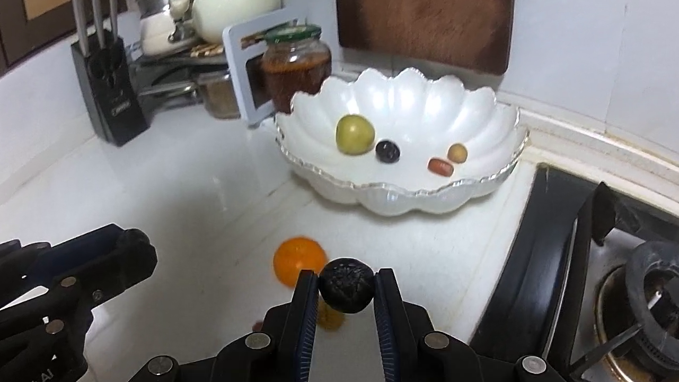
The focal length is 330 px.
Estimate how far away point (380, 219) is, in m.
0.322
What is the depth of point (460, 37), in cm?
37.2
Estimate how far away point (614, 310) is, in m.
0.183
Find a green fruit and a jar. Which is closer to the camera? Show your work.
Green fruit: at (354, 133), depth ~ 37.5 cm
Jar: at (298, 61), depth ~ 42.0 cm
Comparison: 37.5 < 42.0
Closer: green fruit
